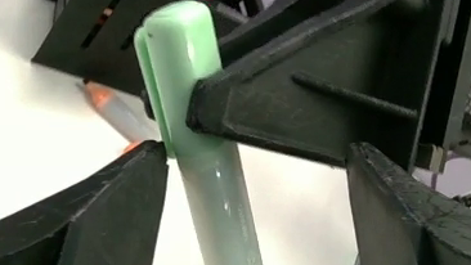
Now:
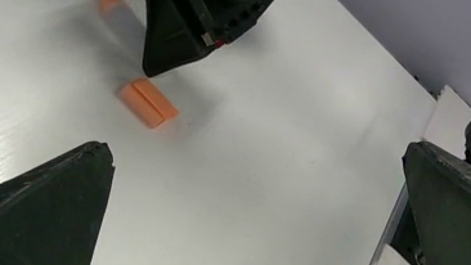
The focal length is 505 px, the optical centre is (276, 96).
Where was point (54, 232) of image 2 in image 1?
on the gripper
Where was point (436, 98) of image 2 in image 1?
hidden
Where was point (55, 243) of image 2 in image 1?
on the gripper
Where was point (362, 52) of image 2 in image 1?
hidden
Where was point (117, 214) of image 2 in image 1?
out of view
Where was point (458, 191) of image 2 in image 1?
on the gripper
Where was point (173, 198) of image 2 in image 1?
out of view
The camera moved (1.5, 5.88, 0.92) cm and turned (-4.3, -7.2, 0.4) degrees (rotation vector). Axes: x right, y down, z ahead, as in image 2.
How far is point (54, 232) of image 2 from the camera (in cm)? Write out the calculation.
In image 1: it moves with the camera, so can't triangulate
Estimated depth ≈ 11.4 cm
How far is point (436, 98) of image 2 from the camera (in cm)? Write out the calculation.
In image 1: hidden, so can't triangulate
Estimated depth ≈ 76.4 cm
